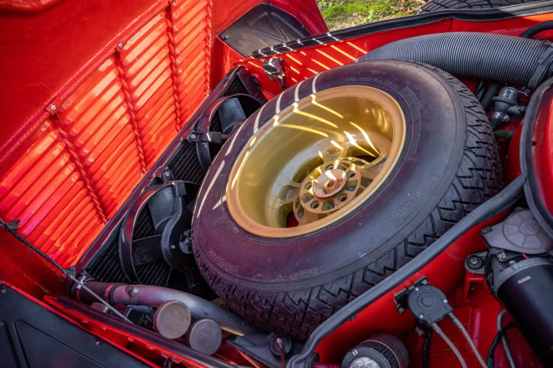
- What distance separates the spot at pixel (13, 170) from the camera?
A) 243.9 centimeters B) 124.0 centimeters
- B)
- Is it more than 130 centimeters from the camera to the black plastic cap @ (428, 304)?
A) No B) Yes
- A)
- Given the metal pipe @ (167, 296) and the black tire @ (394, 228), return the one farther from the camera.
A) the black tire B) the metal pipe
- B)
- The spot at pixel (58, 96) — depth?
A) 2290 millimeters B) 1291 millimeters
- B)
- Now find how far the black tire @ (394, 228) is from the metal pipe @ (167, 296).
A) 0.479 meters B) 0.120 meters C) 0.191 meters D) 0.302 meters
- A)
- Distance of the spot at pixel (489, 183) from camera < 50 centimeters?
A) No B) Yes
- A)
